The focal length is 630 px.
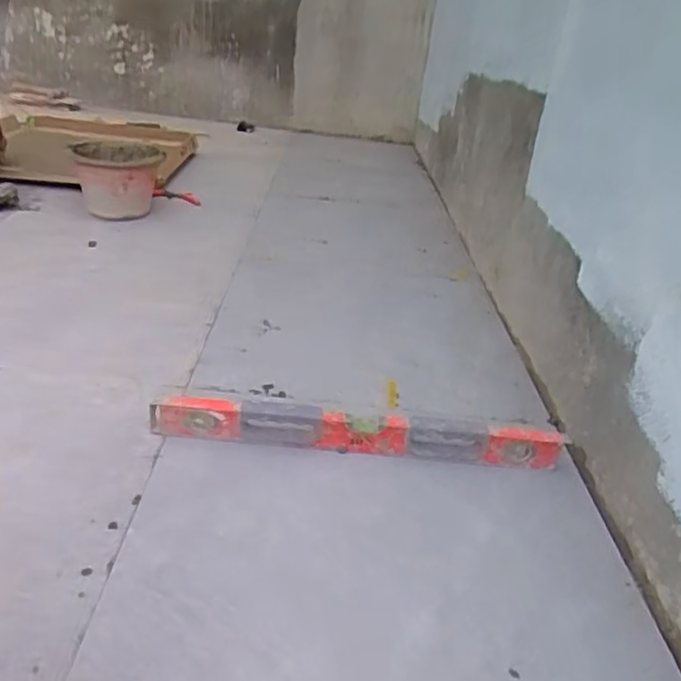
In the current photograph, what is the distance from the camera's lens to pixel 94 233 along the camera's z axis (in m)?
1.563

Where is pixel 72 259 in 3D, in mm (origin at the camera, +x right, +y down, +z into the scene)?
(-580, -175, 1364)

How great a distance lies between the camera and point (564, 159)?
1241 mm

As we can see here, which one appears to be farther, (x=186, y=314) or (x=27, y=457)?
(x=186, y=314)

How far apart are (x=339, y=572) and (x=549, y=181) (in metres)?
0.901

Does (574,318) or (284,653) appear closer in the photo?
(284,653)

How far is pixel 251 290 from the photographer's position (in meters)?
1.351

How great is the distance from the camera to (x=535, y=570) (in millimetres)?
743

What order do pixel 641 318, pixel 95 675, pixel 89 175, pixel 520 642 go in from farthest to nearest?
1. pixel 89 175
2. pixel 641 318
3. pixel 520 642
4. pixel 95 675

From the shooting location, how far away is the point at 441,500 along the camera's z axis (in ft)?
2.732

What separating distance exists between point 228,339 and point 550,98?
837mm

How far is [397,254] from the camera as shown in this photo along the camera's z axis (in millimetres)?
1747

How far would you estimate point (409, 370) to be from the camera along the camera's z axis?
3.709 feet

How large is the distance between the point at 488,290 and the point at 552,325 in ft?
1.375

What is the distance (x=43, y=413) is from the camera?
91.5 centimetres

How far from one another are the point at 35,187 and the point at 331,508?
140.1 cm

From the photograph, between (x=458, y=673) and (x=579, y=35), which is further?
(x=579, y=35)

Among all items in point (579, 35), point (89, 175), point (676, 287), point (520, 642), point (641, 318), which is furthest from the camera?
point (89, 175)

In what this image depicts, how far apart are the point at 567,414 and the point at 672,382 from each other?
0.885ft

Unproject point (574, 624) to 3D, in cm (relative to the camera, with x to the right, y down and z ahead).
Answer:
(25.4, 30.8, 68.5)

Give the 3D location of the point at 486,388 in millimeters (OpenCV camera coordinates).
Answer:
(259, 85, 1123)

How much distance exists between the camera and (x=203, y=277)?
1.377 m

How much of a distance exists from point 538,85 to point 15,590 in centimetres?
134.0
